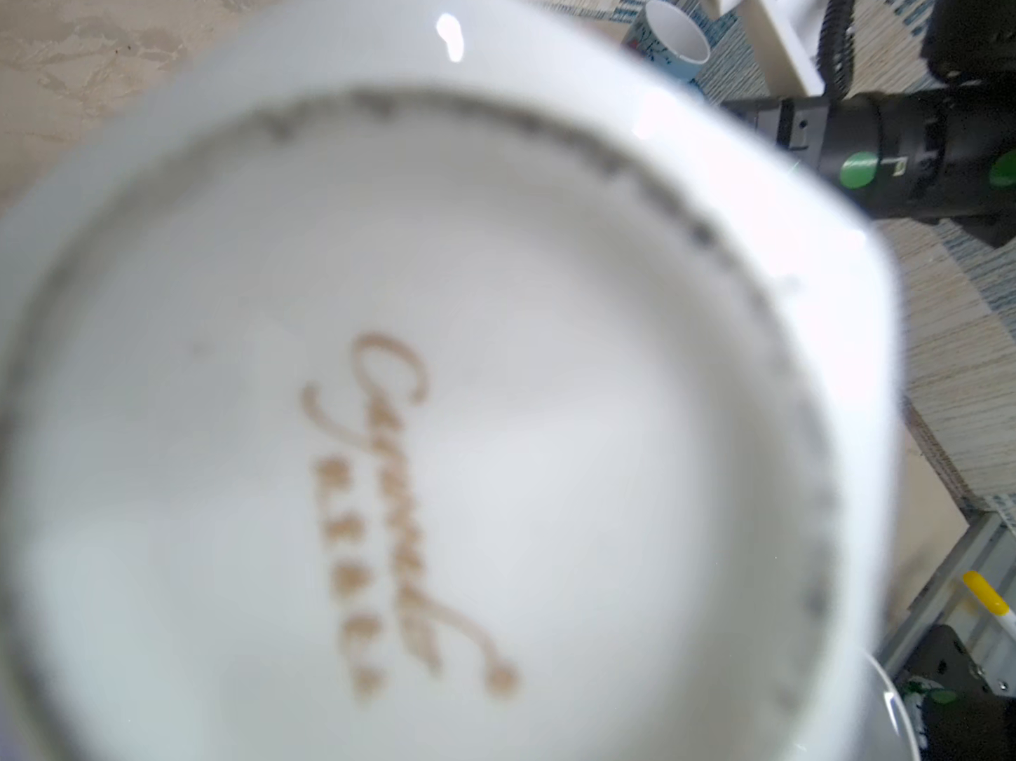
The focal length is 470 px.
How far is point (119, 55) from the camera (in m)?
0.344
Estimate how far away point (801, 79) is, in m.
0.217
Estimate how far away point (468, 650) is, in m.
0.064
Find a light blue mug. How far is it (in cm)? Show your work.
Position in the image: (664, 35)
Edge pixels: (636, 17), (705, 62)
Size in the image = sqrt((705 - 636)**2 + (62 - 17)**2) = 82 px
Actual size ~ 8.1 cm
Depth = focal length * actual size / size in the image = 470 * 8.1 / 82 = 46.4 cm
